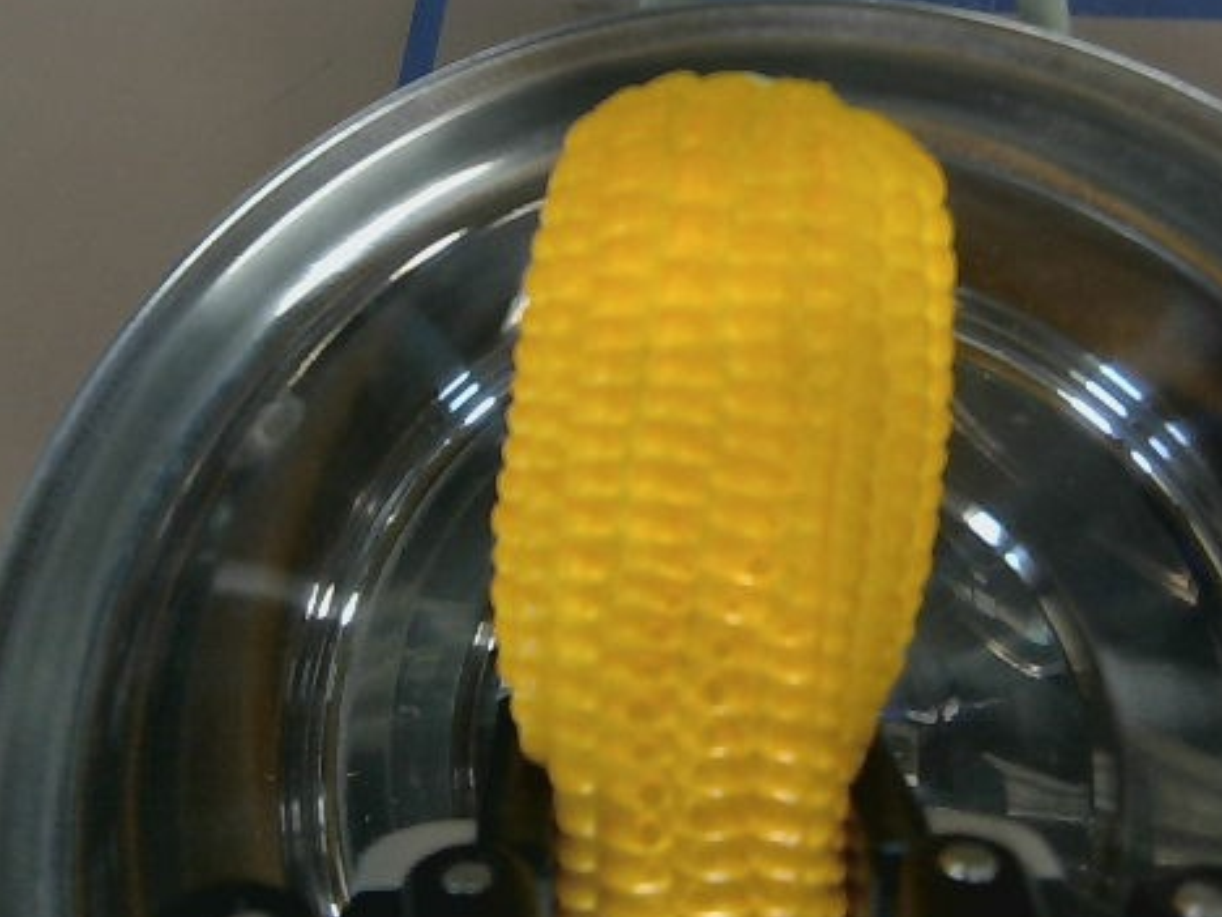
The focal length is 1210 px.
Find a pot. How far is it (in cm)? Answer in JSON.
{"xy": [1131, 445], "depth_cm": 20.8}
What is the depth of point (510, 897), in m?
0.110
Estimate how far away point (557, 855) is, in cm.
13.4
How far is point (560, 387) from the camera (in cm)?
14.4
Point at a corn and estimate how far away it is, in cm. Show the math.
Location: (737, 353)
Edges: (500, 493), (930, 548)
Apparent size = sqrt((930 - 500)^2 + (548 - 493)^2) = 434 px
Real size ≈ 5.1 cm
Distance from the camera = focal length * real size / apparent size = 1210 * 5.1 / 434 = 14.2 cm
